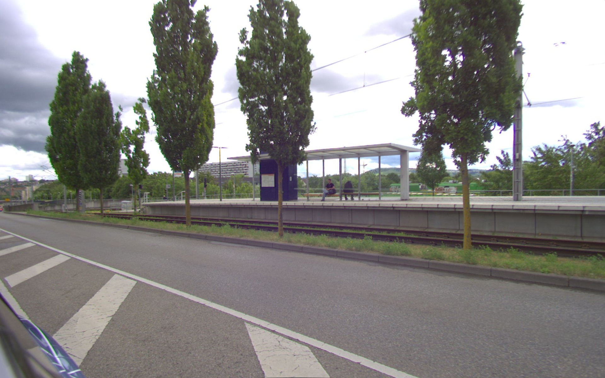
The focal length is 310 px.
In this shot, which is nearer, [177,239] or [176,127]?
[177,239]

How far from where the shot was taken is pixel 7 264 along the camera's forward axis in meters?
7.30

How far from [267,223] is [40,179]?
52.0 m

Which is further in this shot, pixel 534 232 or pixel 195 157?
pixel 195 157

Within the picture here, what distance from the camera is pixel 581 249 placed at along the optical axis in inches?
349

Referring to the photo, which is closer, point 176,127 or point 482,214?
point 482,214

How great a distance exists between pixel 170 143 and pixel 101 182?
10246 mm

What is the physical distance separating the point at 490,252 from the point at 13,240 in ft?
52.6

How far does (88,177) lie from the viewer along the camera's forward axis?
20.1 meters

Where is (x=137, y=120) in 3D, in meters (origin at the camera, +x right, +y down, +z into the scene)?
(-8.79, -3.58, 17.25)

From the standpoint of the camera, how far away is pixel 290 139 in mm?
9768

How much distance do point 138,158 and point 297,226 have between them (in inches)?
376

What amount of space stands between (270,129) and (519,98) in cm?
623

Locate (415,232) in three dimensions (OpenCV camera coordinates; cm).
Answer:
(450, 164, 1198)

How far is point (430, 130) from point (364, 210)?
7680 millimetres

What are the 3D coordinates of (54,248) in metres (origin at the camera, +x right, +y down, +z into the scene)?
(-7.29, 1.77, 9.43)

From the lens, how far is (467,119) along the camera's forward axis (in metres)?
6.48

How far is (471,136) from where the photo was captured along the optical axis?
20.3 feet

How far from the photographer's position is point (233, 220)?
816 inches

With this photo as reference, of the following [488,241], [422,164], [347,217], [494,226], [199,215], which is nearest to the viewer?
[488,241]

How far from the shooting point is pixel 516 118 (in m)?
6.42

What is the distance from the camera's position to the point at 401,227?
13.7 meters

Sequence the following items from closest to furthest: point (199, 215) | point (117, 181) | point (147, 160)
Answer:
point (147, 160), point (117, 181), point (199, 215)
